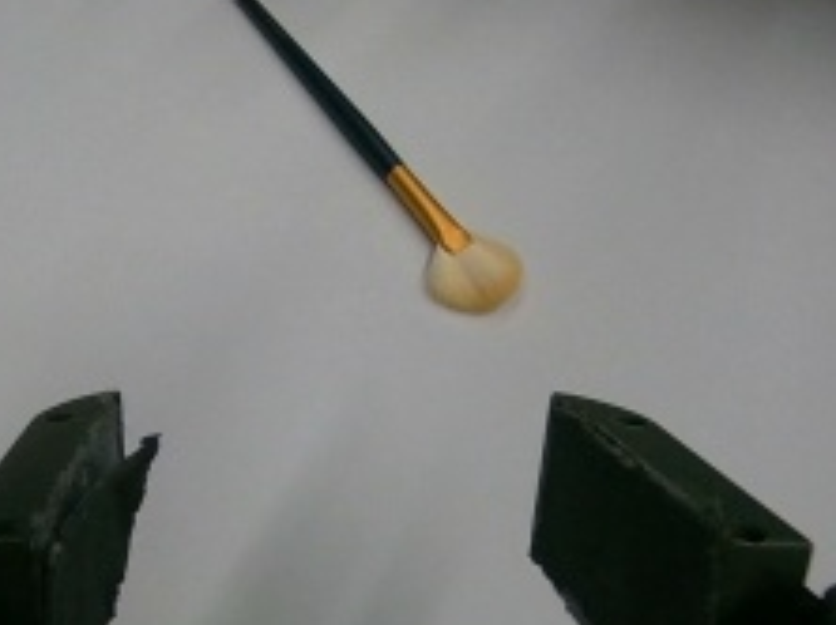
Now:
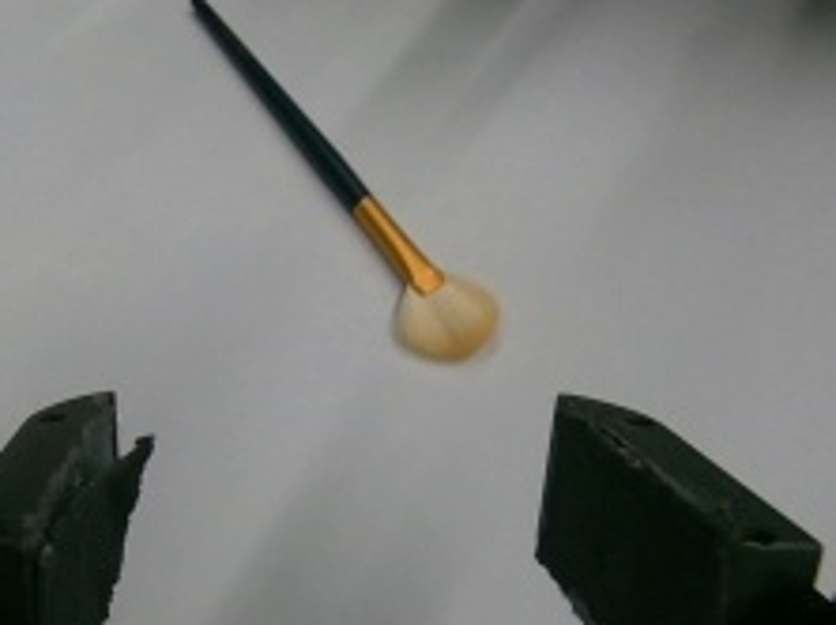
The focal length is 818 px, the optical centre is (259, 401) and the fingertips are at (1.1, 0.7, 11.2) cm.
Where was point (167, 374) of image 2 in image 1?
[184, 353]
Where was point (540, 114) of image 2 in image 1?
[559, 94]
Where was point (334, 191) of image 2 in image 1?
[368, 161]
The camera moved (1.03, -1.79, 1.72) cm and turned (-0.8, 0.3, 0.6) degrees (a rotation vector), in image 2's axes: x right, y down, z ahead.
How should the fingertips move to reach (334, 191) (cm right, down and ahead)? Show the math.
Match in image 1: (368, 161)
Lens distortion: small
Without the rotation = (368, 161) rotated by (0.8, -0.3, -0.6) degrees = (362, 148)
Parallax in y = 148 − 191 = -43 px
Pixels from centre = 148 − 401 = -253 px
Depth = (focal length × move down − pixels from centre × move ahead) ÷ parallax = (818 × (-1.79) − (-253) × 1.72) ÷ (-43) = (-1464.22 − (-435.16)) ÷ (-43) = -1029.06 ÷ (-43) = 23.9 cm
Right of the camera = (x − centre x) × depth ÷ focal length = (334 − 259) × 23.9 ÷ 818 = 2.2 cm
Down from the camera = (y − centre y) × depth ÷ focal length = (191 − 401) × 23.9 ÷ 818 = -6.1 cm
Offset = (right, down, depth) − fingertips = (2.2, -6.1, 23.9) − (1.1, 0.7, 11.2) = (1.1, -6.8, 12.7) cm
If I closed now, would that point be between the fingertips? no
